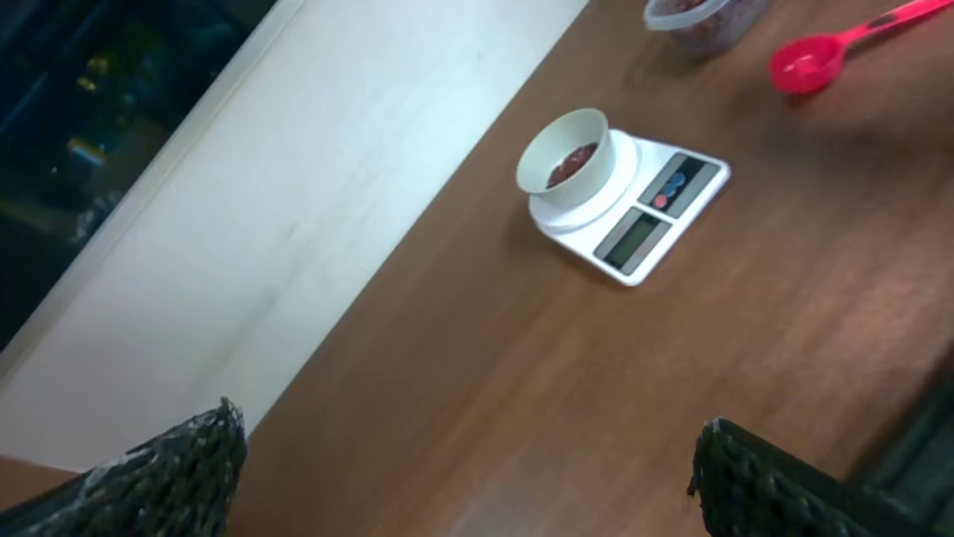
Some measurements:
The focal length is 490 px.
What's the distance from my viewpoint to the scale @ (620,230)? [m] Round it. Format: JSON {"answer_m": 0.51}
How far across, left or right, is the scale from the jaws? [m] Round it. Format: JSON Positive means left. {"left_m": -0.15}
